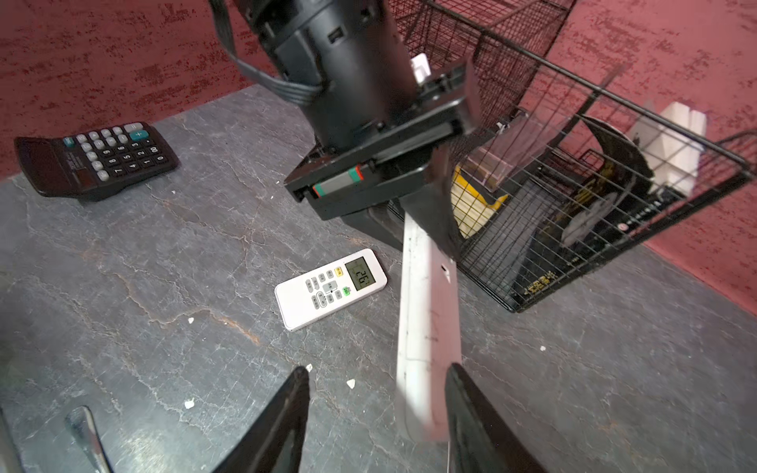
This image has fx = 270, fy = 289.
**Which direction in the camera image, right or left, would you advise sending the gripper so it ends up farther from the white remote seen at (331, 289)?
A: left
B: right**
B

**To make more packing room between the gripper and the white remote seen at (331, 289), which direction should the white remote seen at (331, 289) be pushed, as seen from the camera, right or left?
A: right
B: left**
B

